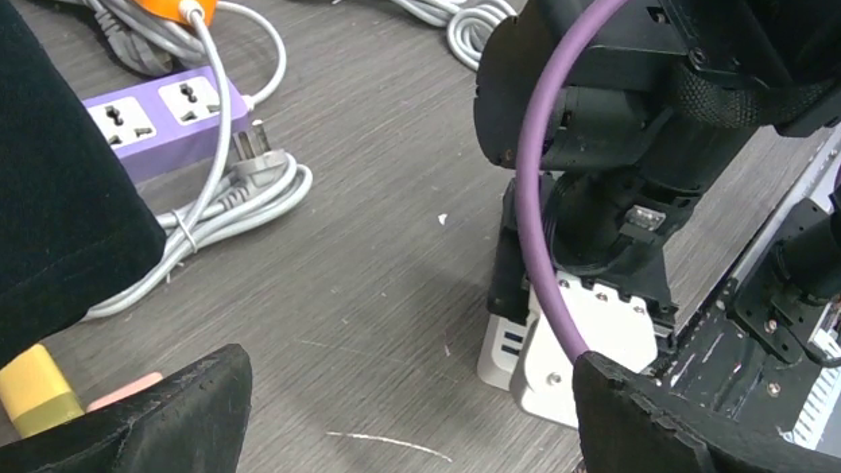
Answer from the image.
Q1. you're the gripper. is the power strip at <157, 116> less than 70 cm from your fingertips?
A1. Yes

